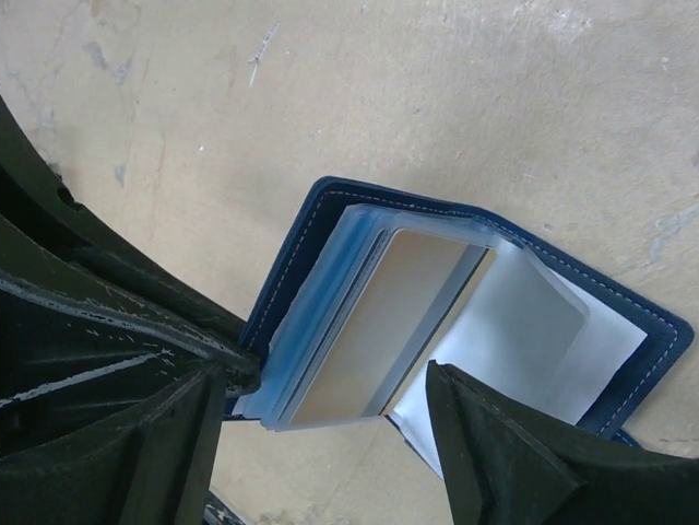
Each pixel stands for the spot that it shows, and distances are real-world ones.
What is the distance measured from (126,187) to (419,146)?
0.237 meters

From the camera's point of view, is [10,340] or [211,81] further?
[211,81]

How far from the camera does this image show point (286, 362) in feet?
0.516

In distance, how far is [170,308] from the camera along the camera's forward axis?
0.150m

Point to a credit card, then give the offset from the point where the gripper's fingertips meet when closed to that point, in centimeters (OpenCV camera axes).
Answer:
[386, 316], offset (1.9, -1.0, 1.6)

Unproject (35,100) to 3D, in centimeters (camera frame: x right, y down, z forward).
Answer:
(-28.6, -14.7, 41.9)

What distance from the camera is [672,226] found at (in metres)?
0.152

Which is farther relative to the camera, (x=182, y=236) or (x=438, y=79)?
(x=182, y=236)

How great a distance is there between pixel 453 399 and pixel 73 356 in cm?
10.9

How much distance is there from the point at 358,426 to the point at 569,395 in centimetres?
10.1

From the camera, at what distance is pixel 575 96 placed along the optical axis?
165 millimetres

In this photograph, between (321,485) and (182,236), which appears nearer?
(321,485)

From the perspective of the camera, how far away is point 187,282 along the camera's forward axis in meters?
0.304

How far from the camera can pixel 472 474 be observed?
10.6 cm

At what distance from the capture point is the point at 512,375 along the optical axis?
0.183 metres

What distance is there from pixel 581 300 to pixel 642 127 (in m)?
0.059

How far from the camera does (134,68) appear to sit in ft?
1.054

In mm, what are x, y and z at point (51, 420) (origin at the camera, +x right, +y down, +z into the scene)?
(-93, 49, 142)
